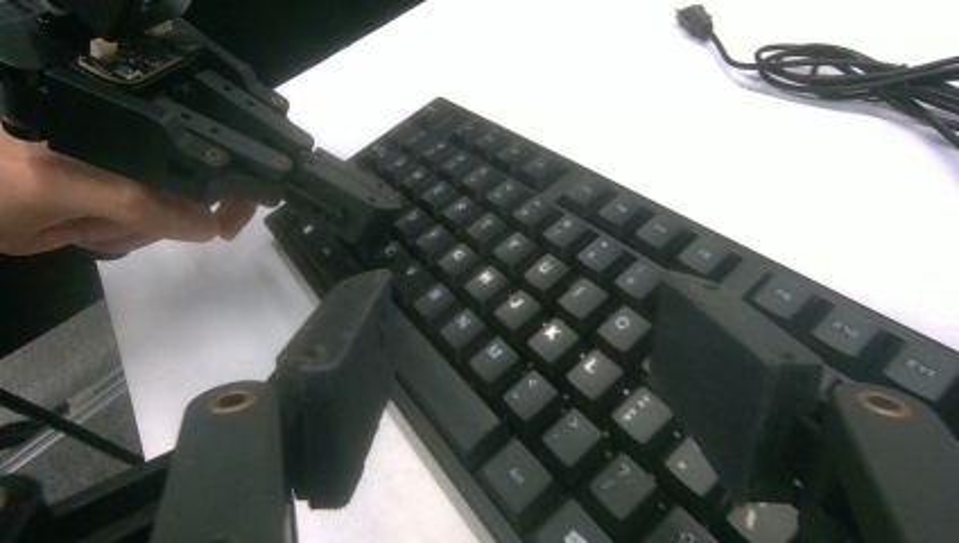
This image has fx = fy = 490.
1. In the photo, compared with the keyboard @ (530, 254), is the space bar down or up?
down
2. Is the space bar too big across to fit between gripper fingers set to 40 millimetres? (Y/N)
N
